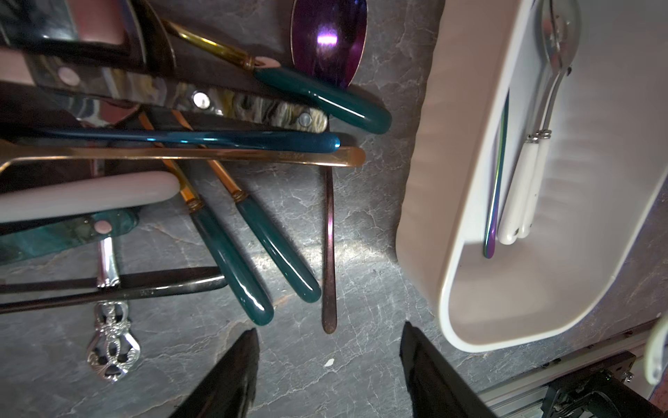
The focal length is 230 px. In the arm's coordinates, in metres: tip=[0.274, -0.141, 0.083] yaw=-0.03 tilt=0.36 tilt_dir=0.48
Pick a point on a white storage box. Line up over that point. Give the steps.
White storage box: pixel (511, 299)
Spot straight below the gripper: (302, 264)
Error right in the picture ≈ 0.164 m
Error up in the picture ≈ -0.046 m
Picture right, in the arm's axes = (cos(yaw), sin(yaw)) = (cos(-0.03), sin(-0.03)) = (1.000, -0.030)
Picture up, in the arm's axes = (-sin(yaw), cos(yaw)) = (0.030, 1.000)
Move = error right × picture right + error up × picture up = 0.164 × (1.000, -0.030) + (-0.046) × (0.030, 1.000) = (0.163, -0.051) m
Goal = tip + move = (0.274, -0.141) + (0.163, -0.051) = (0.437, -0.192) m
Distance to move = √(0.163² + (-0.051)²) = 0.171 m
Lined up before moving (within 0.02 m)? 0.171 ≥ 0.02, so no
